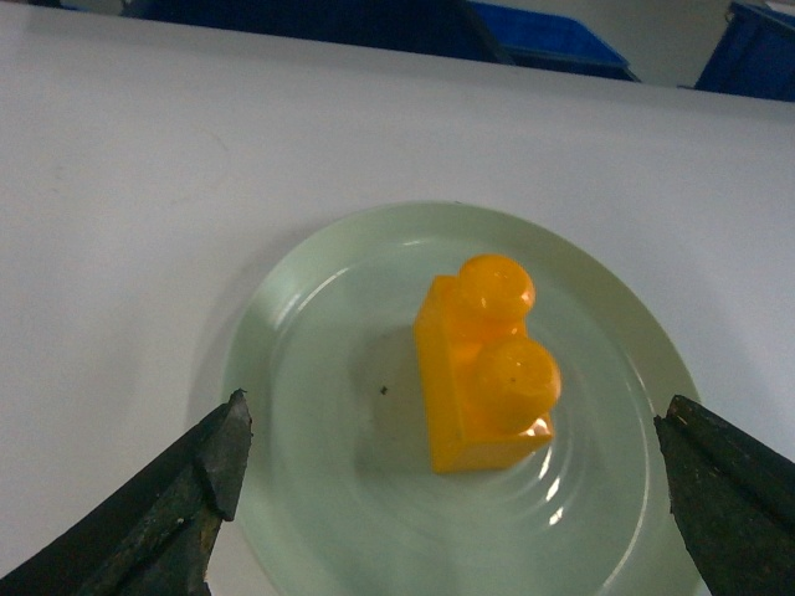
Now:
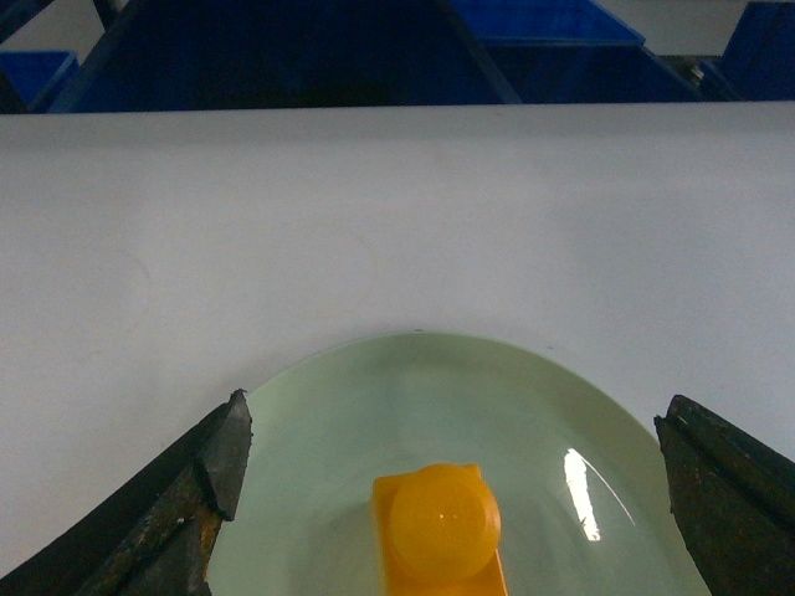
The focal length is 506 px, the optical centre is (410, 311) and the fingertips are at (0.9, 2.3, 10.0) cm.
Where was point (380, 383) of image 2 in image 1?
[422, 243]
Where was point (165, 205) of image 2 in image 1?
[239, 100]
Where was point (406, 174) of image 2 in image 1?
[440, 105]
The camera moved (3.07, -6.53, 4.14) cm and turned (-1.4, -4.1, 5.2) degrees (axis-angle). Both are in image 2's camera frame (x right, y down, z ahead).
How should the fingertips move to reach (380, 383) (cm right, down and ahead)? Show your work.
Match in image 1: (422, 243)
Lens distortion: small
With the camera's turn undone = (422, 243) rotated by (1.4, 4.1, -5.2) degrees = (452, 228)
Disparity in y = 228 - 383 = -155 px
Pixels from centre = 228 - 311 = -83 px
Depth = (focal length · move down - pixels from centre · move ahead) / disparity = (506 · (-6.53) - (-83) · 4.14) / (-155) = (-3304.18 - (-343.62)) / (-155) = -2960.56 / (-155) = 19.1 cm
Right of the camera = (x - centre x) · depth / focal length = (380 - 410) · 19.1 / 506 = -1.1 cm
Down from the camera = (y - centre y) · depth / focal length = (383 - 311) · 19.1 / 506 = 2.7 cm
From the fingertips = (right, down, depth) - fingertips = (-1.1, 2.7, 19.1) - (0.9, 2.3, 10.0) = (-2.0, 0.4, 9.1) cm
Would the fingertips close on that exact spot? no
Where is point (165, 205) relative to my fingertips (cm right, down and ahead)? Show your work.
Match in image 1: (239, 100)
Lens distortion: small
With the camera's turn undone = (239, 100) rotated by (1.4, 4.1, -5.2) degrees = (258, 105)
Disparity in y = 105 - 205 = -100 px
Pixels from centre = 105 - 311 = -206 px
Depth = (focal length · move down - pixels from centre · move ahead) / disparity = (506 · (-6.53) - (-206) · 4.14) / (-100) = (-3304.18 - (-852.84)) / (-100) = -2451.34 / (-100) = 24.5 cm
Right of the camera = (x - centre x) · depth / focal length = (165 - 410) · 24.5 / 506 = -11.9 cm
Down from the camera = (y - centre y) · depth / focal length = (205 - 311) · 24.5 / 506 = -5.1 cm
From the fingertips = (right, down, depth) - fingertips = (-11.9, -5.1, 24.5) - (0.9, 2.3, 10.0) = (-12.8, -7.4, 14.5) cm
Would the fingertips close on that exact spot? no
